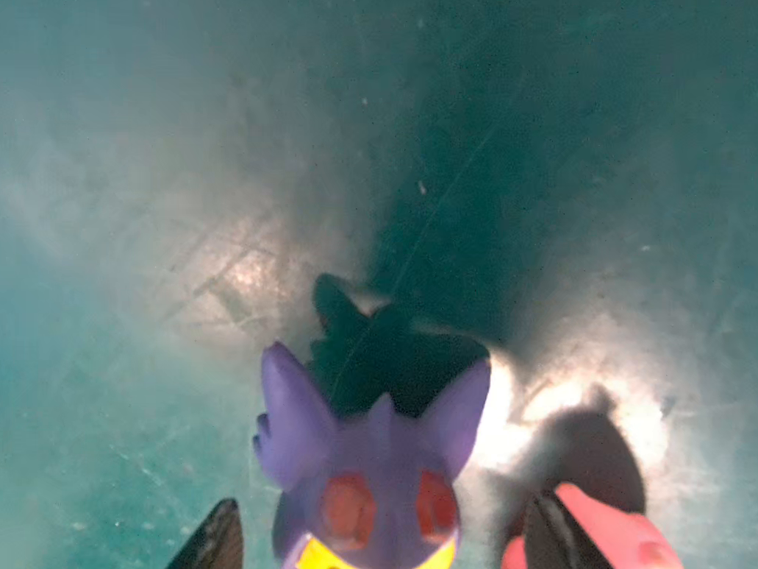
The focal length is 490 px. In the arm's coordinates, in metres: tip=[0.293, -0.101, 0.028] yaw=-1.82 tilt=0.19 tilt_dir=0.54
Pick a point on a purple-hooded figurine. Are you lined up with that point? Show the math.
Purple-hooded figurine: at (364, 475)
Going straight down, the gripper lands at: (375, 523)
Gap right in the picture ≈ -0.001 m
Gap up in the picture ≈ 0.013 m
Picture right, in the arm's axes = (cos(yaw), sin(yaw)) = (cos(-1.82), sin(-1.82)) = (-0.247, -0.969)
Picture up, in the arm's axes = (-sin(yaw), cos(yaw)) = (0.969, -0.247)
Move = gap right · picture right + gap up · picture up = -0.001 · (-0.247, -0.969) + 0.013 · (0.969, -0.247) = (0.013, -0.002) m
Target = tip + move = (0.293, -0.101) + (0.013, -0.002) = (0.306, -0.103) m
Length of the move = √(0.013² + (-0.002)²) = 0.013 m
Lined up (within 0.02 m)? 0.013 < 0.02, so yes
